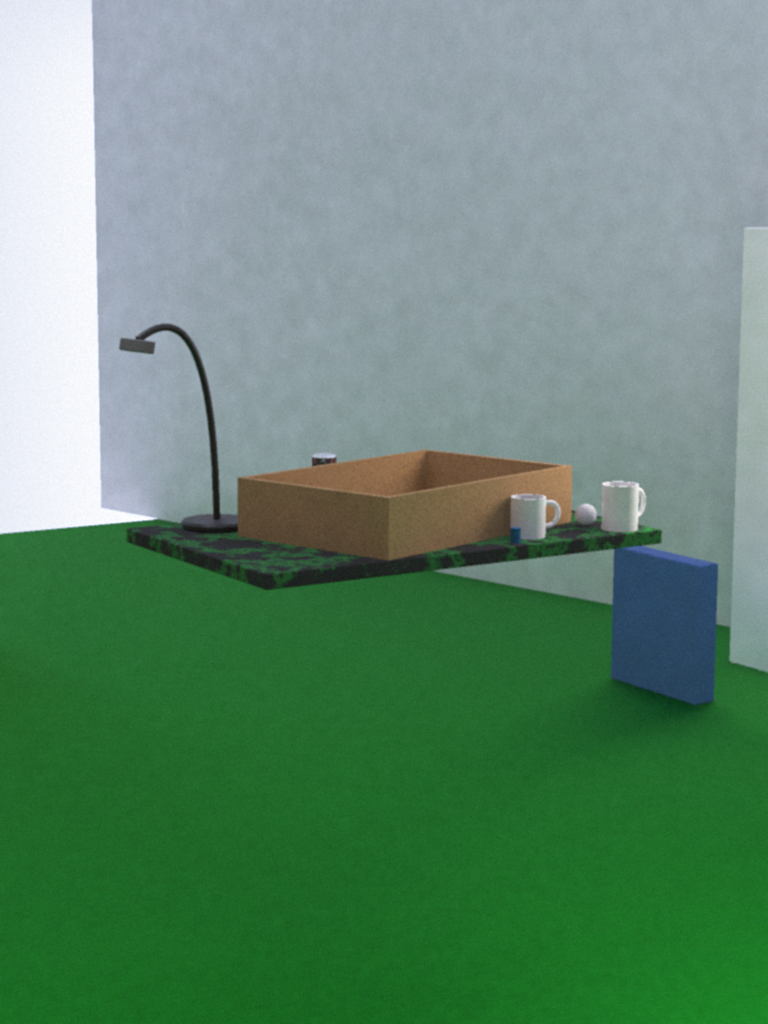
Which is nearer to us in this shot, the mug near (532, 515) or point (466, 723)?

The mug near (532, 515) is closer.

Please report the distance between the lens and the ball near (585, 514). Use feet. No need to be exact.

Close to 14 ft.

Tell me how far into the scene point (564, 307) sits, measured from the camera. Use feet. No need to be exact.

23 ft.

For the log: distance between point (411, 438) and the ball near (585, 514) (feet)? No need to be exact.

~12 ft

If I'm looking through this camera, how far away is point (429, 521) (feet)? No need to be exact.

Approximately 13 ft.

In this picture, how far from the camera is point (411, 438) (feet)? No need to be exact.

It's about 25 ft away.

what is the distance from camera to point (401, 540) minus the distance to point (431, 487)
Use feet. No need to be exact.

Just about -2 ft.

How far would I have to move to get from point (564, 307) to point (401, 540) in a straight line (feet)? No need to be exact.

Roughly 11 ft.

